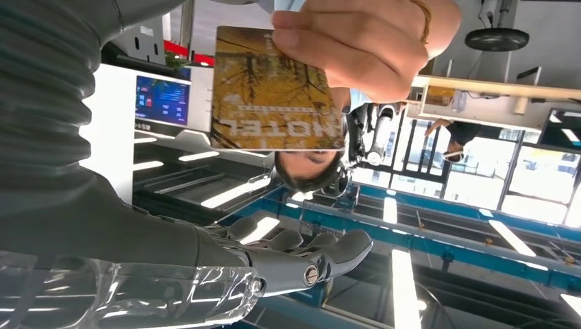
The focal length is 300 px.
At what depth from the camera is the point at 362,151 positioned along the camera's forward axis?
1611mm

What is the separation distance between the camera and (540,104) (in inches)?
79.78

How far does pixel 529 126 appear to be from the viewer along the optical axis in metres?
2.085

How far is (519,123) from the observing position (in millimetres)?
2108
